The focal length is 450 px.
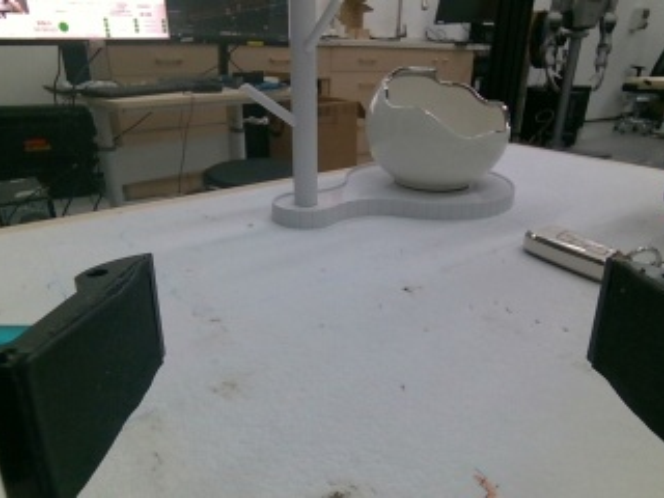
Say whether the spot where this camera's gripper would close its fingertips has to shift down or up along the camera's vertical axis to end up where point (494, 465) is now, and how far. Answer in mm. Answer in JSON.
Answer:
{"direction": "down", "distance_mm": 70}

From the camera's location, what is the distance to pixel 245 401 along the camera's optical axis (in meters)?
0.188

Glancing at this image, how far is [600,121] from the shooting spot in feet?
14.169

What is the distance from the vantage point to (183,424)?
17.6 centimetres

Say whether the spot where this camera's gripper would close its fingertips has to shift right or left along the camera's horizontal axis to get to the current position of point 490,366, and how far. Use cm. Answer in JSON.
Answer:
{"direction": "right", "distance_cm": 6.5}

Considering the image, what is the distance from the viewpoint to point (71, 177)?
7.793 ft

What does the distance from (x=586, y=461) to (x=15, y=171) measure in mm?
2814

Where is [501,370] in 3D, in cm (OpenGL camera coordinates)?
(7.9, -5.7, -21.0)

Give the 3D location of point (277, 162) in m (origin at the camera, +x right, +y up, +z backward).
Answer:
(-0.175, 0.273, -1.432)

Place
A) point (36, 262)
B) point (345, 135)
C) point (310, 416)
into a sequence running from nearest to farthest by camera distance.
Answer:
1. point (310, 416)
2. point (36, 262)
3. point (345, 135)

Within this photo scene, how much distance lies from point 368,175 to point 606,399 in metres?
0.331

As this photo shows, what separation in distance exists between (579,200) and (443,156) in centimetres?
17.3

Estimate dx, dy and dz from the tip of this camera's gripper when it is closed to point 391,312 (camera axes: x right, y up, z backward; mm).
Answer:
(24, -28, -142)

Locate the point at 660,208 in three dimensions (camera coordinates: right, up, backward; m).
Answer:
(0.321, 0.040, -0.437)

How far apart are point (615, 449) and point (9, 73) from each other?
319.0 cm

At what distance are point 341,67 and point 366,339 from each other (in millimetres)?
2688

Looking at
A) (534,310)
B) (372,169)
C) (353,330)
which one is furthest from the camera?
(372,169)

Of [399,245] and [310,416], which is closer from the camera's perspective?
[310,416]

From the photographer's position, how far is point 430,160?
394 millimetres

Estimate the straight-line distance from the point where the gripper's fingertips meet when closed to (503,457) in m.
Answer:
0.100

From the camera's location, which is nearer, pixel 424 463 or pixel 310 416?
pixel 424 463

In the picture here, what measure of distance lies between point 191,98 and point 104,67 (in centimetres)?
119.3

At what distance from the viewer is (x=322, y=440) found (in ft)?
0.557

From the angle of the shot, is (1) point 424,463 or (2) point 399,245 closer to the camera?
(1) point 424,463

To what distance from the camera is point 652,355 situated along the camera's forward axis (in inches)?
3.06

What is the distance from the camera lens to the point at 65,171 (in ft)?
7.732

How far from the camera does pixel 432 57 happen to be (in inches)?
121.02
